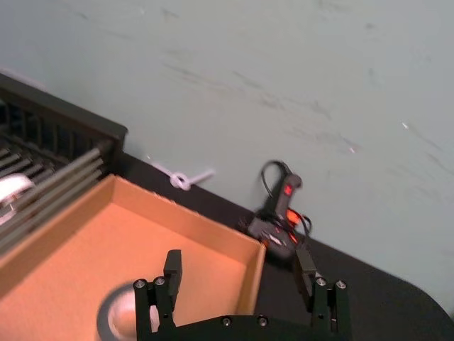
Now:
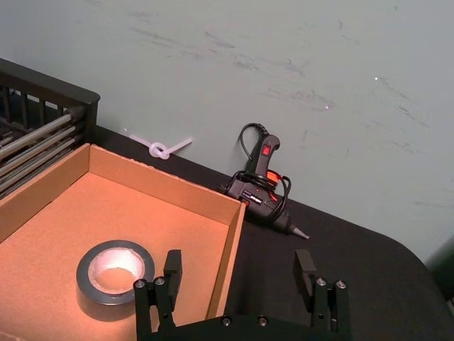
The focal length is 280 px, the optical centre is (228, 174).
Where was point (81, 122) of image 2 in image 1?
[109, 155]
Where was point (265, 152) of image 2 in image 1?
[286, 191]
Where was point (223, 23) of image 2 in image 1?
[251, 64]
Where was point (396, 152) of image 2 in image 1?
[423, 198]
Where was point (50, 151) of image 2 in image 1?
[78, 183]
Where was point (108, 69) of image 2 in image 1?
[137, 101]
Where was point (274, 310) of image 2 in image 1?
out of view
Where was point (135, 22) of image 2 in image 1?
[165, 58]
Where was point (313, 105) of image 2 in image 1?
[338, 147]
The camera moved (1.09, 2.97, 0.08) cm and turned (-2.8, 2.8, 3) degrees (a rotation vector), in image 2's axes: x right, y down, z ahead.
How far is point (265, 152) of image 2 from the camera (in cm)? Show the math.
Match in image 1: (286, 191)
Lens distortion: small
Corrected for the turn = (286, 191) rotated by (2.8, -2.8, -3) degrees = (272, 175)
Shift in y = 175 - 152 = 23 px
Pixels from centre = 175 - 174 = 1 px
Depth = (focal length * move down - pixels from centre * move ahead) / shift = (280 * 2.97 - 1 * 0.08) / 23 = (831.6 - 0.08) / 23 = 831.52 / 23 = 36.2 cm
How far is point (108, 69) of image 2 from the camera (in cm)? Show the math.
Match in image 1: (137, 101)
Lens distortion: small
Corrected for the turn = (137, 101) rotated by (2.8, -2.8, -3) degrees = (116, 90)
Shift in y = 90 - 69 = 21 px
Pixels from centre = 90 - 174 = -84 px
Depth = (focal length * move down - pixels from centre * move ahead) / shift = (280 * 2.97 - (-84) * 0.08) / 21 = (831.6 - (-6.72)) / 21 = 838.32 / 21 = 39.9 cm
